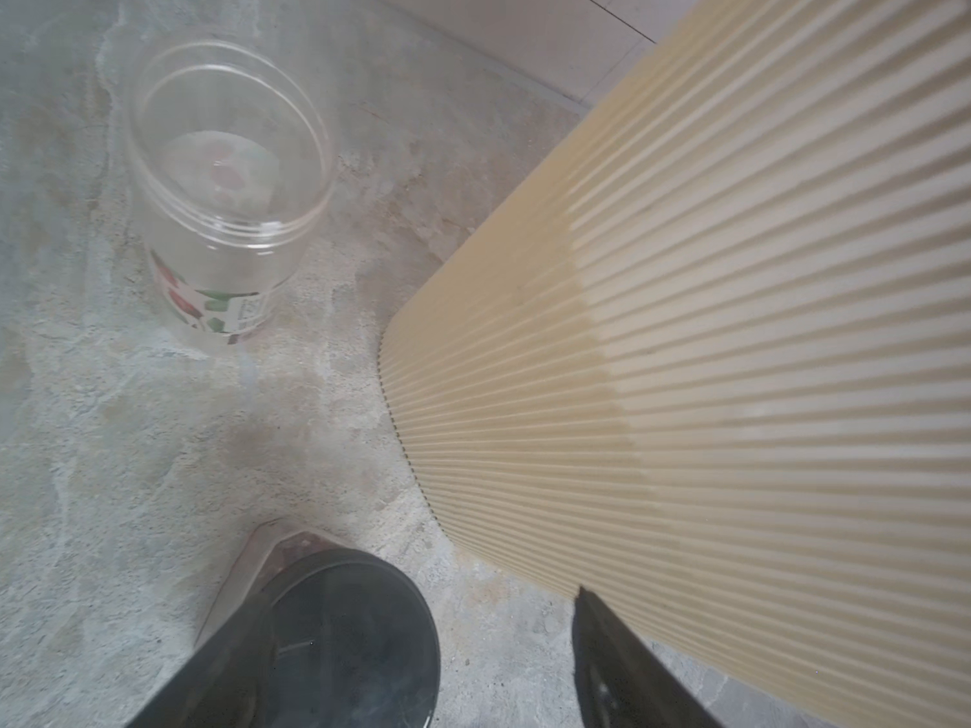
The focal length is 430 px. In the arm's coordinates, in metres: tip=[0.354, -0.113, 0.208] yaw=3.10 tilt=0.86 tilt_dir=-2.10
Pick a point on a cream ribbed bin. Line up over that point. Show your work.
Cream ribbed bin: at (722, 374)
Going straight down, the gripper lands at: (320, 553)
Offset right in the image ≈ 0.073 m
Offset up in the image ≈ 0.050 m
Image right, in the arm's axes = (cos(yaw), sin(yaw)) = (cos(3.10), sin(3.10)) = (-0.999, 0.042)
Image up, in the arm's axes = (-sin(yaw), cos(yaw)) = (-0.042, -0.999)
Move = offset right * image right + offset up * image up = 0.073 * (-0.999, 0.042) + 0.050 * (-0.042, -0.999) = (-0.075, -0.047) m
Goal = tip + move = (0.354, -0.113) + (-0.075, -0.047) = (0.279, -0.160) m
Distance to move = sqrt((-0.075)^2 + (-0.047)^2) = 0.089 m
Lined up to begin with (within 0.02 m)? 0.089 >= 0.02, so no
